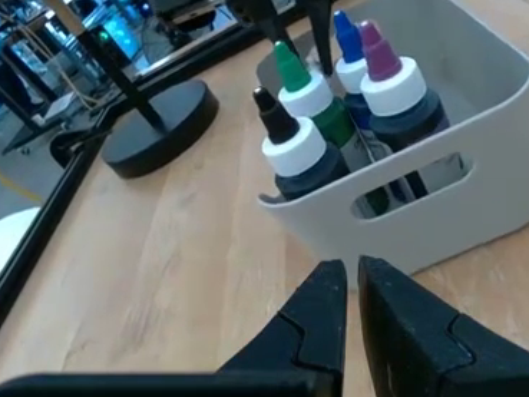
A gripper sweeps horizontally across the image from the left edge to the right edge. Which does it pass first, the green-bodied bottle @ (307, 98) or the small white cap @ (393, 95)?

the green-bodied bottle

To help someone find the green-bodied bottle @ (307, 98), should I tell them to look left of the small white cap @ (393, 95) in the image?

yes

